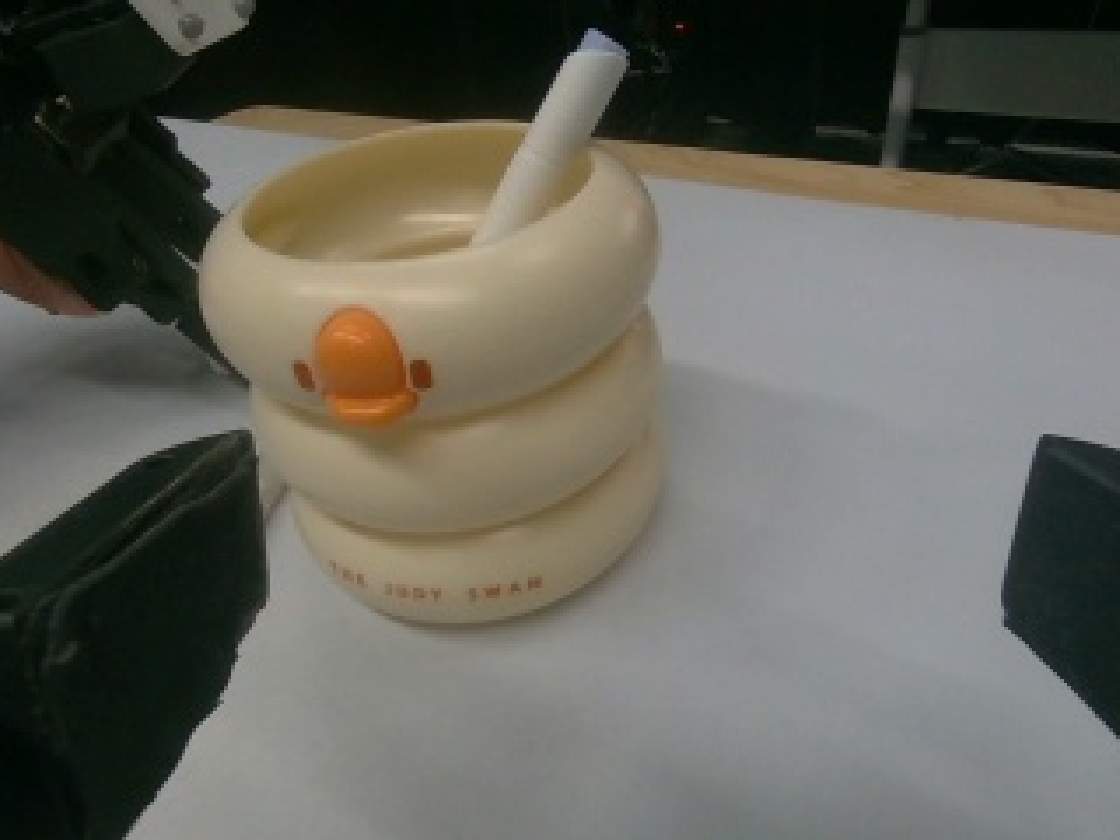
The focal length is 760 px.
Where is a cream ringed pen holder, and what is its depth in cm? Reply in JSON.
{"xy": [446, 358], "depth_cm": 13.7}
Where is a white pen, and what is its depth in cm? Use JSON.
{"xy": [596, 68], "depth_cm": 16.3}
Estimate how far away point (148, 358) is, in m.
0.314
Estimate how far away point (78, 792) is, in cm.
6.1
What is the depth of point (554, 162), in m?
0.172
